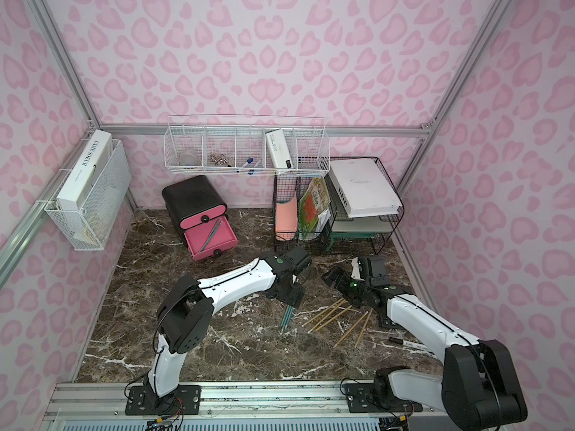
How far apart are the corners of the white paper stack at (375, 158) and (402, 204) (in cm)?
24.8
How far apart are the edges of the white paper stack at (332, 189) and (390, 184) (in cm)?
20.0
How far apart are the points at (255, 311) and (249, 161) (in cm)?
54.7
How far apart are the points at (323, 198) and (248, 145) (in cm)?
33.7
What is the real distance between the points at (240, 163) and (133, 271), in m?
0.58
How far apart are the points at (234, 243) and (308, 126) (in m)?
0.51
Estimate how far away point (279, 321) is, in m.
0.89
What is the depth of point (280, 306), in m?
0.93
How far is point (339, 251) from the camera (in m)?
1.07
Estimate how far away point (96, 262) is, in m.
0.99
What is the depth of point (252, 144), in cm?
98.9
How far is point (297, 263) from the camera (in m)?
0.69
